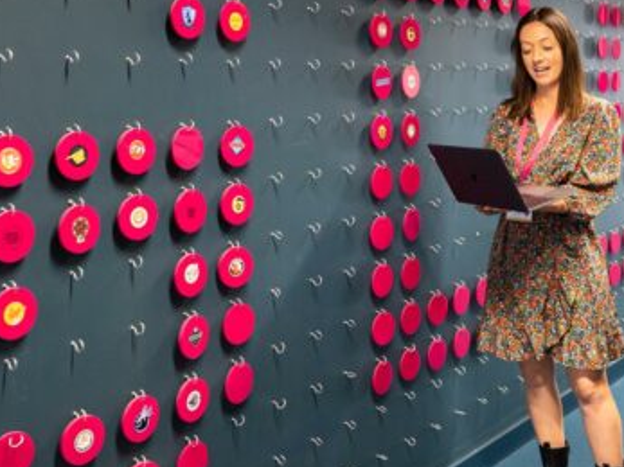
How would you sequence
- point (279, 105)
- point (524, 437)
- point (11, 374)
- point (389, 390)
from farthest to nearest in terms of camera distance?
point (524, 437) → point (389, 390) → point (279, 105) → point (11, 374)

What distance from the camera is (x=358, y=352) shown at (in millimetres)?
2621

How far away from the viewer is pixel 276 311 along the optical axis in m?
2.33

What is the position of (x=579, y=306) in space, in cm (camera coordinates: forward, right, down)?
(243, 71, 19)

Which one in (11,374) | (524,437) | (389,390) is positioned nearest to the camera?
(11,374)

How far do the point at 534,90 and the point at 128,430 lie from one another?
4.62 ft

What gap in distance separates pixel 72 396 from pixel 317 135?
3.11ft

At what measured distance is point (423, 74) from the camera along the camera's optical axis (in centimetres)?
279

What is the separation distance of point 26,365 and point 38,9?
0.69m

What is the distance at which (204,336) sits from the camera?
212 cm

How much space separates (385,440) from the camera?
2745 mm

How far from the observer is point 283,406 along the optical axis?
7.79ft

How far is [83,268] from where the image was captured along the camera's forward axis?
186 cm

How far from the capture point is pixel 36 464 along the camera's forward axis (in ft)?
5.97

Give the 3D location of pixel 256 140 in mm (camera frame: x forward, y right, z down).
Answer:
(2222, -137, -228)

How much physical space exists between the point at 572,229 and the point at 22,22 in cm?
150

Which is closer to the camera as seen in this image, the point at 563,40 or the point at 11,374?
the point at 11,374

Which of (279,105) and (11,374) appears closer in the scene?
(11,374)

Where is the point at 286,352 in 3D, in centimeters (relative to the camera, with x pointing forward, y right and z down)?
(238, -7, 31)

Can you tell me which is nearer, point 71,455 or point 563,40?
point 71,455

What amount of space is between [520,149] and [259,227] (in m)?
0.76

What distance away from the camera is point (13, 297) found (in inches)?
68.0

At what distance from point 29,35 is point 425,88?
1.42 meters
